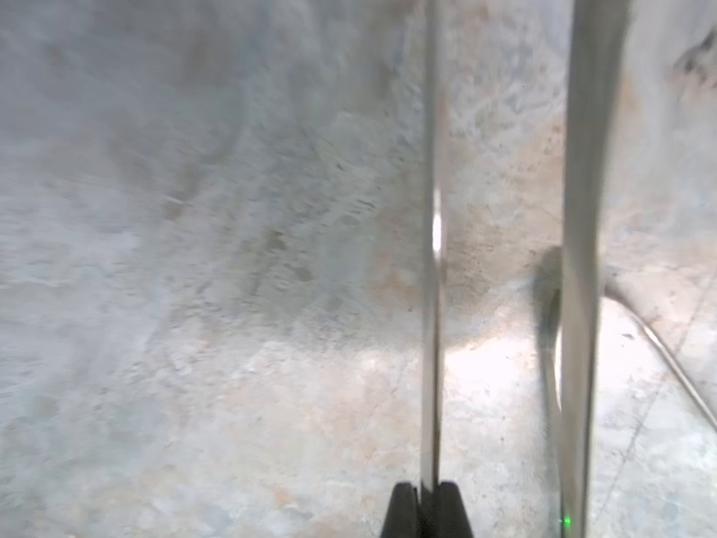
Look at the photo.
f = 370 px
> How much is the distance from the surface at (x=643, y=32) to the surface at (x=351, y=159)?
3.3 inches
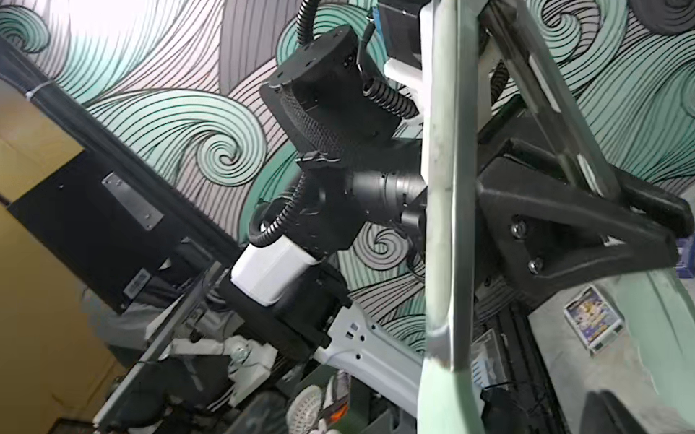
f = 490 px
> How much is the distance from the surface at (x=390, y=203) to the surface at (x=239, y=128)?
22.6 inches
